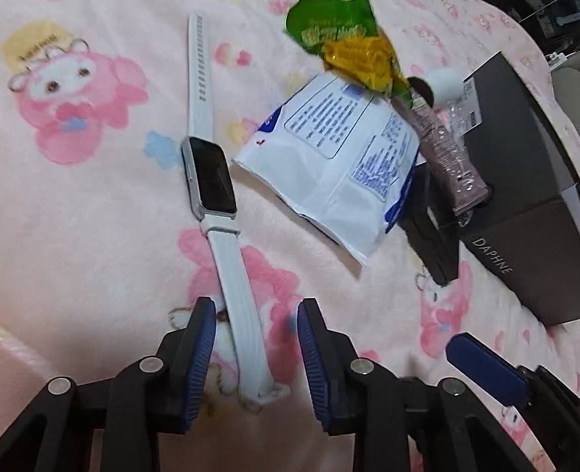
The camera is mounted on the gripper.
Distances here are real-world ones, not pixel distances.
From the spot at <386, 57> to the spot at <159, 420> it is 28.7 cm.
From the spot at <25, 106> to the spot at <348, 437> it is 23.8 cm.
From the spot at <20, 48> to the spot at <72, 254> it is 13.2 cm.
The spot at <72, 254> lies at roughly 9.6 cm from the camera.
